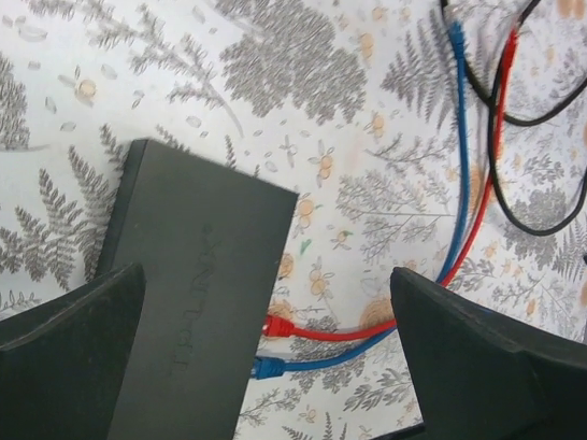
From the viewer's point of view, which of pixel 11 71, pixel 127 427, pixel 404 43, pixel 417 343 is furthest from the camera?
pixel 404 43

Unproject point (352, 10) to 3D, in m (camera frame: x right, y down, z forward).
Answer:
(0.041, -0.149, 0.303)

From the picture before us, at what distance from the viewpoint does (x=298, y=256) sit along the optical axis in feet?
0.982

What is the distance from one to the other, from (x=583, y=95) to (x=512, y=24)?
195 millimetres

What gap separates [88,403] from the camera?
0.338 feet

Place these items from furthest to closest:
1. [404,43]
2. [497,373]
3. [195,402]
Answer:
[404,43]
[195,402]
[497,373]

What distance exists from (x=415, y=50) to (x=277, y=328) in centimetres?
24.7

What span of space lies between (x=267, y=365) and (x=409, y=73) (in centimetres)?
25.1

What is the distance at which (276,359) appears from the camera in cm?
28.0

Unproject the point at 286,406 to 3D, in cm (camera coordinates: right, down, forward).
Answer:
(-0.5, 13.7, 30.8)

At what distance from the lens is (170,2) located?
0.737ft

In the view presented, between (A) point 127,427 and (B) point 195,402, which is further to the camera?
(B) point 195,402

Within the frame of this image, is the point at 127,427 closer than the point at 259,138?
Yes

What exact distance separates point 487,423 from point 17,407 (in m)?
0.091

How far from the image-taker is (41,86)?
192 mm

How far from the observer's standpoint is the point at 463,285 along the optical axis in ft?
1.428

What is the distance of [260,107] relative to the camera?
0.266 m

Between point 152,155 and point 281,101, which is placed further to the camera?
point 281,101

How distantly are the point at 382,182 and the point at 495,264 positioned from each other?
0.688 feet

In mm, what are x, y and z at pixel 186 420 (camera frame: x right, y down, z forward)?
(-60, 112, 231)

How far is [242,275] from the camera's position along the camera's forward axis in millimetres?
243

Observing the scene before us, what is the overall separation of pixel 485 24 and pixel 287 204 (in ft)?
0.964

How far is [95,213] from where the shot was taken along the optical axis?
213 millimetres
